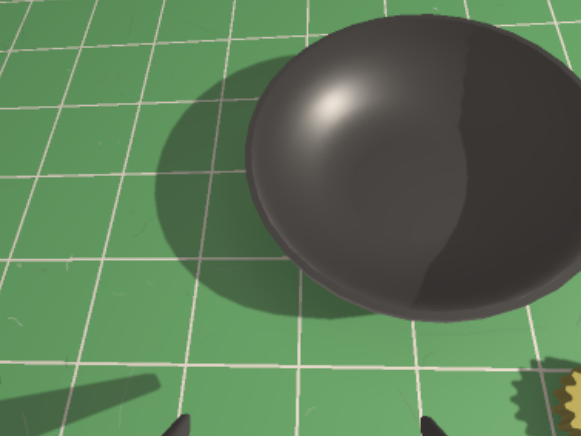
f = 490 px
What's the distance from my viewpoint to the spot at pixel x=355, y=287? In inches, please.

roughly 8.0 in

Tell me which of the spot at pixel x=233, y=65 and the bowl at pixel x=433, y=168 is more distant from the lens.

the spot at pixel x=233, y=65

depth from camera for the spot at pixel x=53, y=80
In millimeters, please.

roughly 307 mm

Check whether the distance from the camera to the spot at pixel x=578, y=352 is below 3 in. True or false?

false

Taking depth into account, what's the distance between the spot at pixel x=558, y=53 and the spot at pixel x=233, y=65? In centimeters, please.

roughly 19.2 cm

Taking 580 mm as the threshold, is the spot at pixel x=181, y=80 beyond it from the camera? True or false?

false

